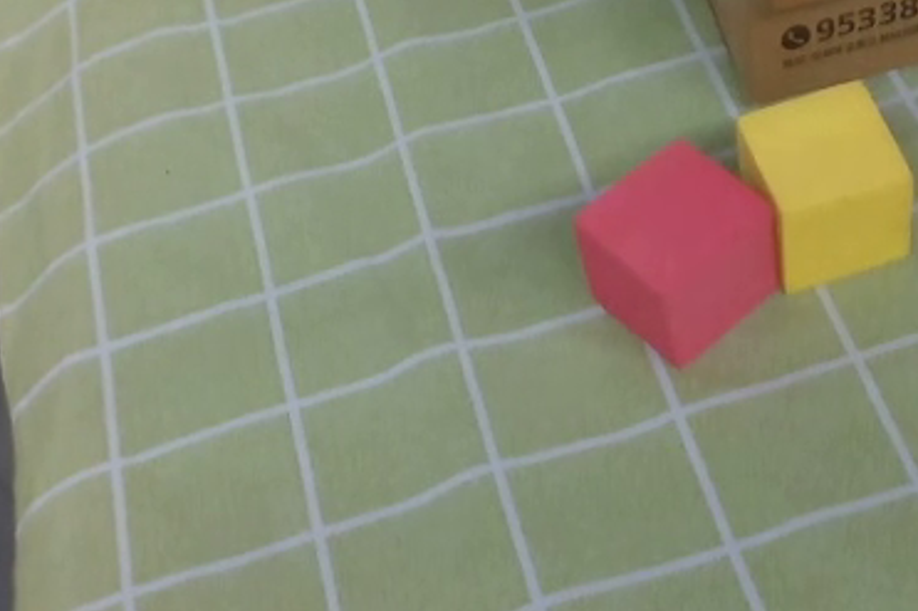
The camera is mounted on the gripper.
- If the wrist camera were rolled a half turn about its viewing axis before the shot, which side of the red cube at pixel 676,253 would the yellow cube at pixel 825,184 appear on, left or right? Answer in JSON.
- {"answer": "left"}
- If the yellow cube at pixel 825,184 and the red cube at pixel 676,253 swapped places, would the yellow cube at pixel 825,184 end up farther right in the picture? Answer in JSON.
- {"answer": "no"}
